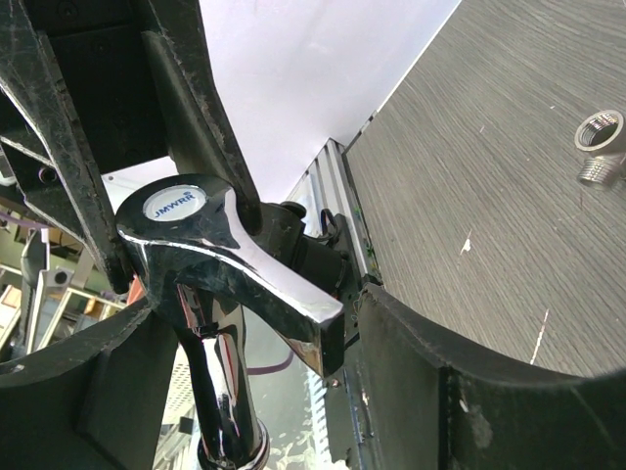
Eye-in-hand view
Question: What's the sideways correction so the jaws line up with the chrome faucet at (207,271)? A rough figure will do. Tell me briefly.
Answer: I'd say 12 mm left.

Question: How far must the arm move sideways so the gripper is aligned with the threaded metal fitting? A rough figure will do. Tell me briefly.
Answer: My estimate is 202 mm right.

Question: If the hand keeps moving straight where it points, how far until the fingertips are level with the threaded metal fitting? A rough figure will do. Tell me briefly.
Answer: About 109 mm along the axis.

